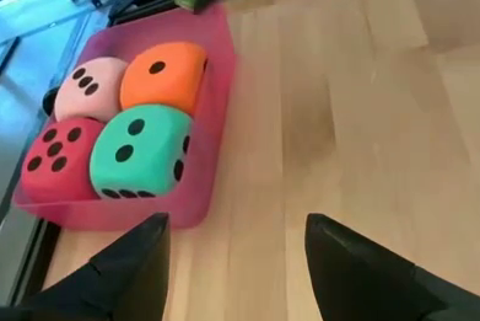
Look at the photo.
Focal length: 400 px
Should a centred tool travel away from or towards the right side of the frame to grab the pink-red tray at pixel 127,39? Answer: away from
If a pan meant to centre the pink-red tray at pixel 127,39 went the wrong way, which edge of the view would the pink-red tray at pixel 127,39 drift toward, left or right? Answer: left
